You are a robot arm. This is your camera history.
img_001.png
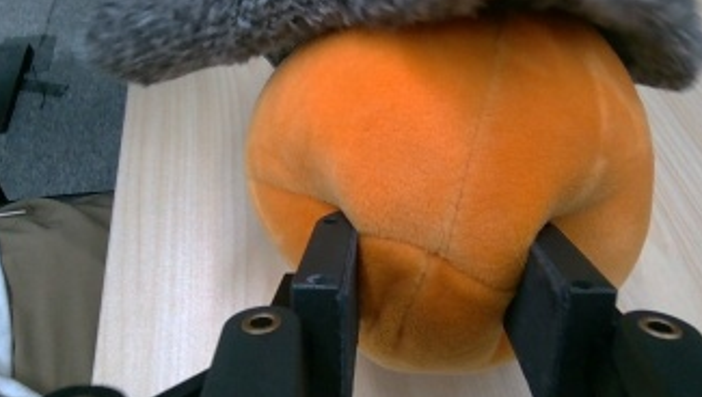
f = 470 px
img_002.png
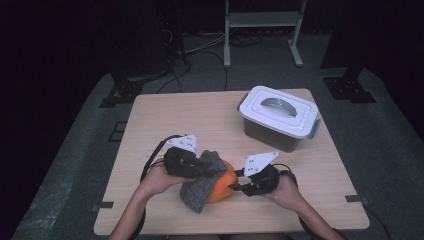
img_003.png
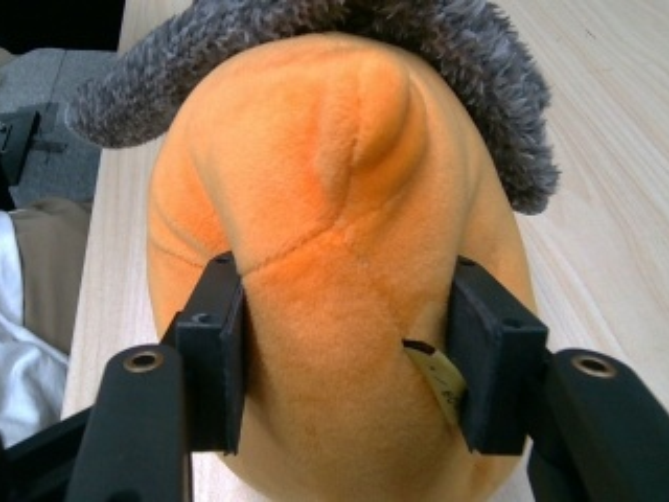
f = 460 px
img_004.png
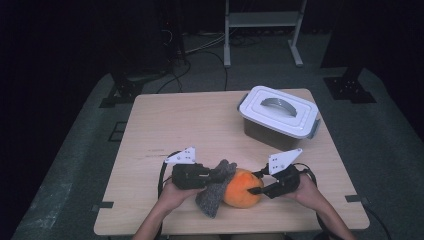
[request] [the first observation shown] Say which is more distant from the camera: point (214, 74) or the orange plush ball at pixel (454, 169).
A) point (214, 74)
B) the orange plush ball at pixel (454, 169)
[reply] A)
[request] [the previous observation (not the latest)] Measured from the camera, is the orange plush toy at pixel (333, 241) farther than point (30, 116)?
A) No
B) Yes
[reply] A)
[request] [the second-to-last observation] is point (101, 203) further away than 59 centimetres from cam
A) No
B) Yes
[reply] A)
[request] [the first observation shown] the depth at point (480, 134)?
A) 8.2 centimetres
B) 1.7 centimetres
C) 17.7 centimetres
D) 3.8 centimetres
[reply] A)
